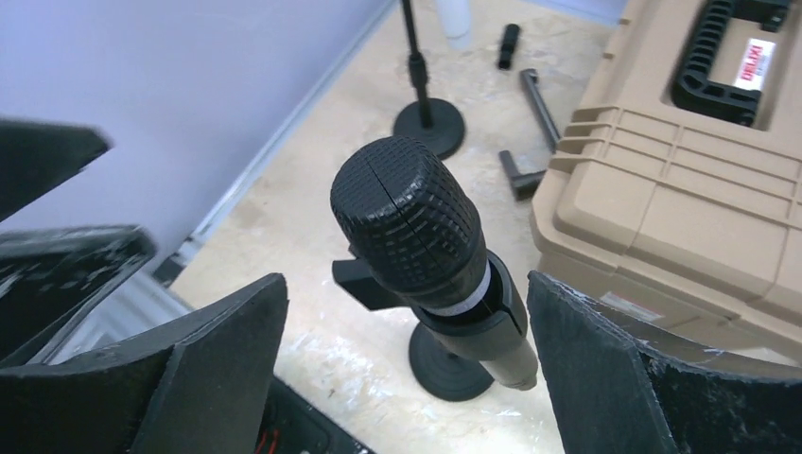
If this photo were cropped to just its left half, would most of the tan hard plastic case near 667,202 survive the crop?
=> no
Suppose a robot must pull the tan hard plastic case near 667,202, not push it, so it ends up further off-centre in the image. Which side of the tan hard plastic case near 667,202 should the gripper hold, left or right?
=> right
